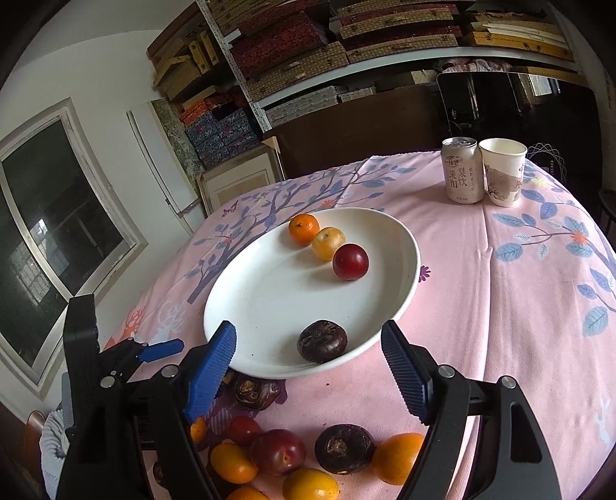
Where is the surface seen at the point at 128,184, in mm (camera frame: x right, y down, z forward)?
(-1069, -457, 1036)

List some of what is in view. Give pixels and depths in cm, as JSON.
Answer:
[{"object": "drink can", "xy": [462, 171], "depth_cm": 25.8}, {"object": "paper cup", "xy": [502, 171], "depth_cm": 21.2}, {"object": "dark fruit", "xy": [323, 342], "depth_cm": 18.1}]

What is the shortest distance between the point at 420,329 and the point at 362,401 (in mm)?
80

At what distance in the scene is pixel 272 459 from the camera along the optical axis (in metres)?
0.117

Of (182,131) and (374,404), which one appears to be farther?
(182,131)

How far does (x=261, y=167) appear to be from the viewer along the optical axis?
3.975 feet

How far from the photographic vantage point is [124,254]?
111.7 centimetres

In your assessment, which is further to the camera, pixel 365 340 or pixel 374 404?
pixel 365 340

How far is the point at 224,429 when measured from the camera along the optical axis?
0.177 m

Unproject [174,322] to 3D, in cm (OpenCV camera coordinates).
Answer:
(-22.6, 10.2, 34.4)

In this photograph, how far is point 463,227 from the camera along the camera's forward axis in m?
0.256

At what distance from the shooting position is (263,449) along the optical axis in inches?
4.85

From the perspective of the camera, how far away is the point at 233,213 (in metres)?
0.628

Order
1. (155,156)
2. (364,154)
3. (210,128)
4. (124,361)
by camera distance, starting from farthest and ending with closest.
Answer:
(210,128)
(155,156)
(364,154)
(124,361)

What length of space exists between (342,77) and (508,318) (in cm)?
117.8

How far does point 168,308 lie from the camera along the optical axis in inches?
14.94

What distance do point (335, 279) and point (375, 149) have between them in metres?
0.964

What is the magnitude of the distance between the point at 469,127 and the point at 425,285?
37.02 inches
